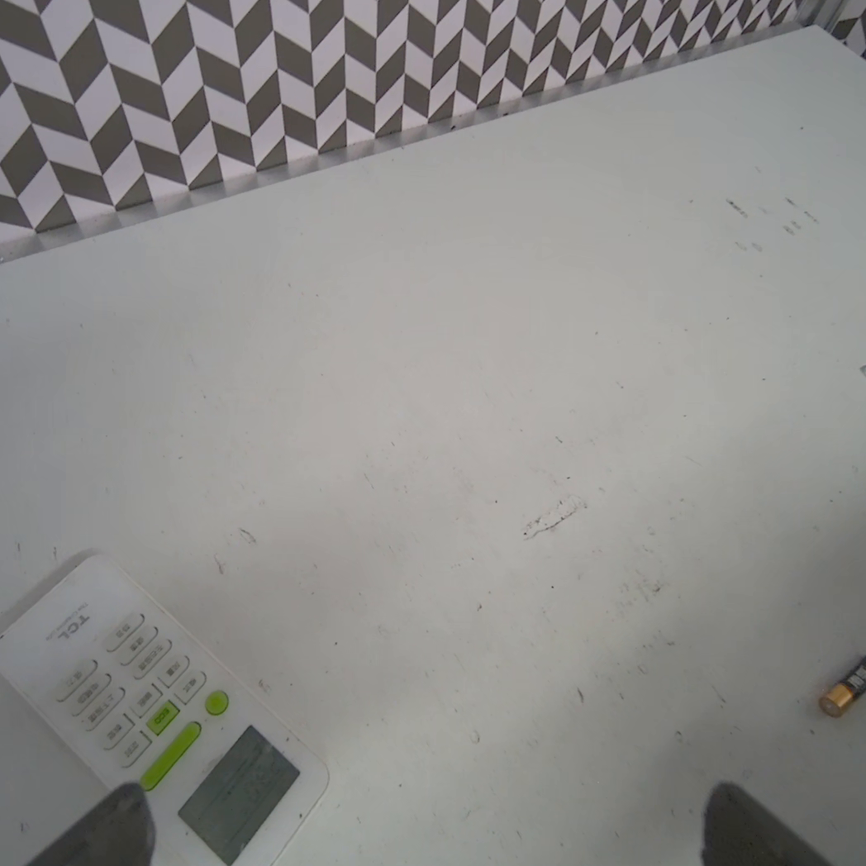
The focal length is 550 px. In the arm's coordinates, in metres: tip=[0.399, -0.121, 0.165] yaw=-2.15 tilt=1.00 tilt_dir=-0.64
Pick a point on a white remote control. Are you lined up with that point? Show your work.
White remote control: at (134, 693)
Spot straight below the gripper: (379, 828)
Error right in the picture ≈ -0.099 m
Error up in the picture ≈ 0.044 m
Picture right, in the arm's axes = (cos(yaw), sin(yaw)) = (cos(-2.15), sin(-2.15)) = (-0.547, -0.837)
Picture up, in the arm's axes = (-sin(yaw), cos(yaw)) = (0.837, -0.547)
Move = error right * picture right + error up * picture up = -0.099 * (-0.547, -0.837) + 0.044 * (0.837, -0.547) = (0.091, 0.059) m
Target = tip + move = (0.399, -0.121) + (0.091, 0.059) = (0.490, -0.062) m
Distance to move = sqrt(0.091^2 + 0.059^2) = 0.108 m
Lined up (within 0.02 m)? 0.108 >= 0.02, so no
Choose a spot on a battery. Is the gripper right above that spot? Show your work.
Battery: at (839, 701)
Spot straight below the gripper: (379, 828)
Error right in the picture ≈ 0.212 m
Error up in the picture ≈ 0.045 m
Picture right, in the arm's axes = (cos(yaw), sin(yaw)) = (cos(-2.15), sin(-2.15)) = (-0.547, -0.837)
Picture up, in the arm's axes = (-sin(yaw), cos(yaw)) = (0.837, -0.547)
Move = error right * picture right + error up * picture up = 0.212 * (-0.547, -0.837) + 0.045 * (0.837, -0.547) = (-0.078, -0.202) m
Target = tip + move = (0.399, -0.121) + (-0.078, -0.202) = (0.321, -0.323) m
Distance to move = sqrt((-0.078)^2 + (-0.202)^2) = 0.217 m
Lined up (within 0.02 m)? 0.217 >= 0.02, so no
